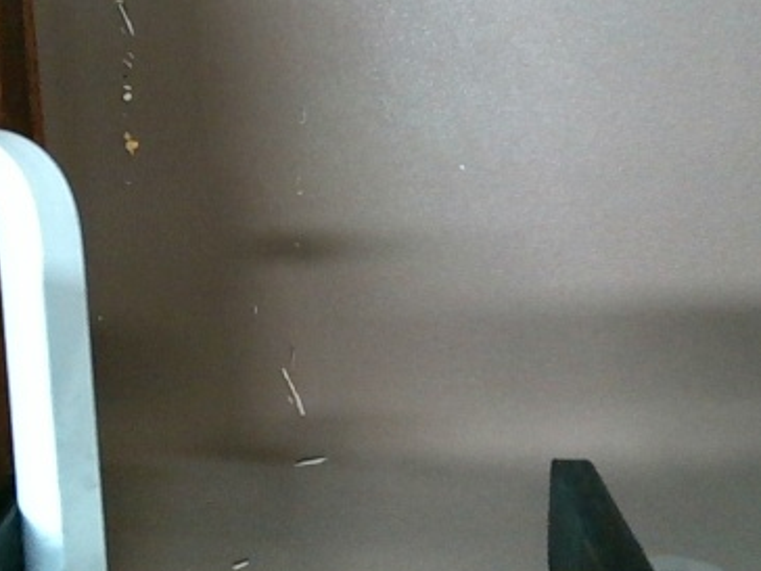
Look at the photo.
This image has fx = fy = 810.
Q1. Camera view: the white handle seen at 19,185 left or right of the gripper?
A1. left

